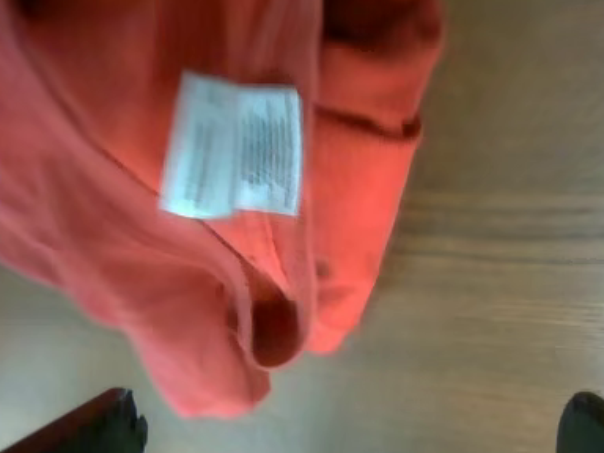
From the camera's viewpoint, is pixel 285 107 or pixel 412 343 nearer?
pixel 285 107

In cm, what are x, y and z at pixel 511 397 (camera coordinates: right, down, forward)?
(9.1, 7.4, 21.3)

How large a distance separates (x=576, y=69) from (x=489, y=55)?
0.026 m

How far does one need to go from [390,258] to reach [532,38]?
9.7cm

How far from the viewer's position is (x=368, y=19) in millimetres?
150

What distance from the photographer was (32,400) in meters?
0.424

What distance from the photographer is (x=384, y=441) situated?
0.264 metres

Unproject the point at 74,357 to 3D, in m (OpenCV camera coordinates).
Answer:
(-0.153, 0.089, 0.359)

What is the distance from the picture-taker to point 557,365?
195mm

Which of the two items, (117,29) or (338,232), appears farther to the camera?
(338,232)

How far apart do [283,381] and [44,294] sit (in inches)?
6.59

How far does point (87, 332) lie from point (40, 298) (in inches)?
1.47

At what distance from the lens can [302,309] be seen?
0.584 ft

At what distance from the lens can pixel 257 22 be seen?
143 mm

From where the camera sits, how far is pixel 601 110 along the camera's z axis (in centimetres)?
14.6

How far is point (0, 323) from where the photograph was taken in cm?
37.9

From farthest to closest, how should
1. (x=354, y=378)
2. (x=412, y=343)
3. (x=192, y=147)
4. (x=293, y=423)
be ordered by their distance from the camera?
1. (x=293, y=423)
2. (x=354, y=378)
3. (x=412, y=343)
4. (x=192, y=147)

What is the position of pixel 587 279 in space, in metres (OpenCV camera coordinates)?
(0.102, 0.019, 0.173)

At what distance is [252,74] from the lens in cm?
14.4

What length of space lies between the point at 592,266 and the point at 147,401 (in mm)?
289

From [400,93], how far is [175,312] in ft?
0.369

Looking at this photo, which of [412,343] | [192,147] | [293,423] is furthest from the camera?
[293,423]

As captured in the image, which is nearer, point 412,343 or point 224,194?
point 224,194
